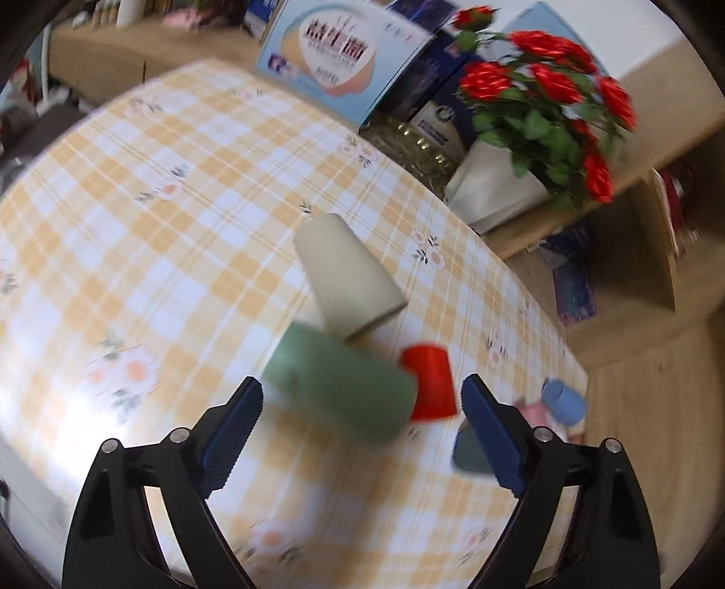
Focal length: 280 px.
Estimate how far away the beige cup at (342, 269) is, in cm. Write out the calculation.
Physical size: about 5.9 cm
Edges: (313, 292), (369, 250)
Size in pixels = sqrt((369 - 313)^2 + (292 - 250)^2) = 70 px
Depth = focal length * physical size / size in pixels = 280 * 5.9 / 70 = 23.6 cm
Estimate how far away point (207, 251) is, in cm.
22.4
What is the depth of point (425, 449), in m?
0.267
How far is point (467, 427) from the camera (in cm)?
28.5
